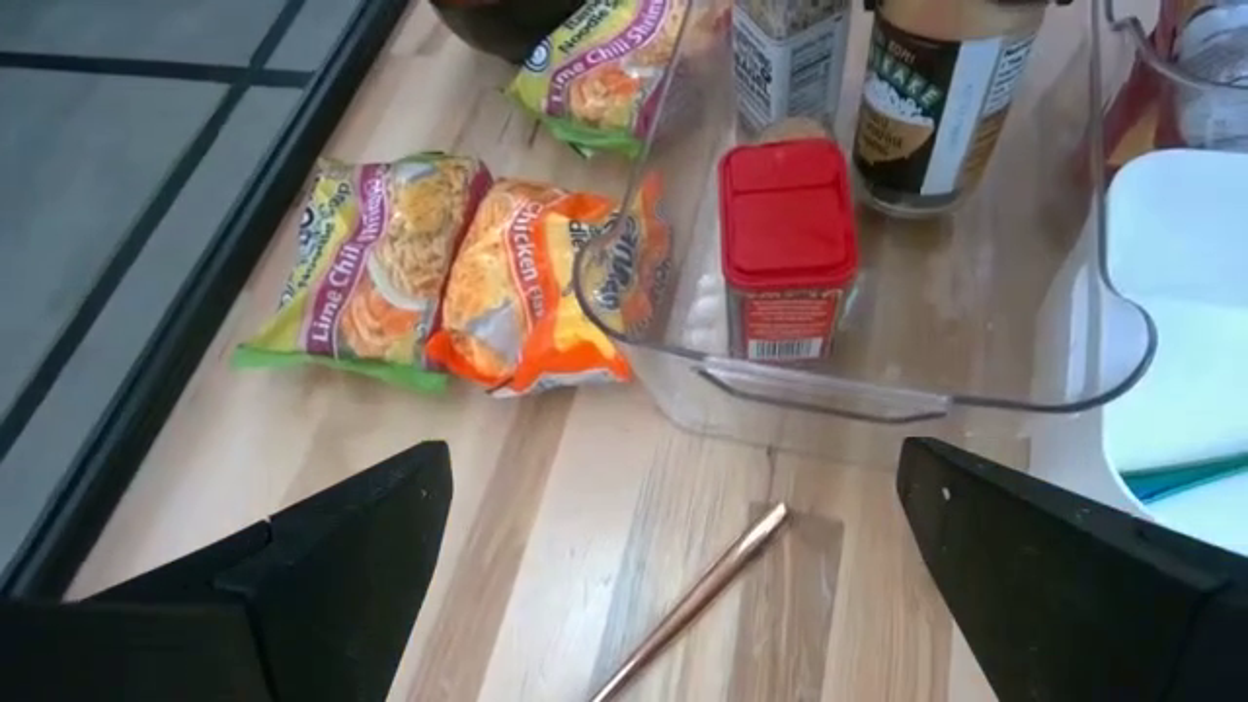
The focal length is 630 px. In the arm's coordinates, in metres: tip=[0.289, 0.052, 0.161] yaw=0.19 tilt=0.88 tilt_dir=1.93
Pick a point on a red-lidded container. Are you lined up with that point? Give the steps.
Red-lidded container: at (784, 246)
Going straight down, the gripper lands at: (739, 609)
Gap right in the picture ≈ 0.030 m
Gap up in the picture ≈ 0.108 m
Picture right, in the arm's axes = (cos(yaw), sin(yaw)) = (cos(0.19), sin(0.19)) = (0.982, 0.189)
Picture up, in the arm's axes = (-sin(yaw), cos(yaw)) = (-0.189, 0.982)
Move = gap right × picture right + gap up × picture up = 0.030 × (0.982, 0.189) + 0.108 × (-0.189, 0.982) = (0.009, 0.112) m
New position = tip + move = (0.289, 0.052) + (0.009, 0.112) = (0.298, 0.164) m
Distance to move = √(0.009² + 0.112²) = 0.112 m
Lined up (within 0.02 m)? 0.112 ≥ 0.02, so no
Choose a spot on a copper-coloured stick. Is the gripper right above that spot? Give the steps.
Copper-coloured stick: at (695, 605)
Going straight down, the gripper lands at: (739, 609)
Gap right in the picture ≈ -0.018 m
Gap up in the picture ≈ 0.001 m
Picture right, in the arm's axes = (cos(yaw), sin(yaw)) = (cos(0.19), sin(0.19)) = (0.982, 0.189)
Picture up, in the arm's axes = (-sin(yaw), cos(yaw)) = (-0.189, 0.982)
Move = gap right × picture right + gap up × picture up = -0.018 × (0.982, 0.189) + 0.001 × (-0.189, 0.982) = (-0.018, -0.002) m
New position = tip + move = (0.289, 0.052) + (-0.018, -0.002) = (0.271, 0.050) m
Distance to move = √((-0.018)² + (-0.002)²) = 0.018 m
Lined up (within 0.02 m)? 0.018 < 0.02, so yes
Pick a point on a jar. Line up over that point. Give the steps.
Jar: at (954, 98)
Going straight down, the gripper lands at: (739, 609)
Gap right in the picture ≈ 0.101 m
Gap up in the picture ≈ 0.167 m
Picture right, in the arm's axes = (cos(yaw), sin(yaw)) = (cos(0.19), sin(0.19)) = (0.982, 0.189)
Picture up, in the arm's axes = (-sin(yaw), cos(yaw)) = (-0.189, 0.982)
Move = gap right × picture right + gap up × picture up = 0.101 × (0.982, 0.189) + 0.167 × (-0.189, 0.982) = (0.068, 0.183) m
New position = tip + move = (0.289, 0.052) + (0.068, 0.183) = (0.357, 0.235) m
Distance to move = √(0.068² + 0.183²) = 0.195 m
Lined up before moving (within 0.02 m)? 0.195 ≥ 0.02, so no
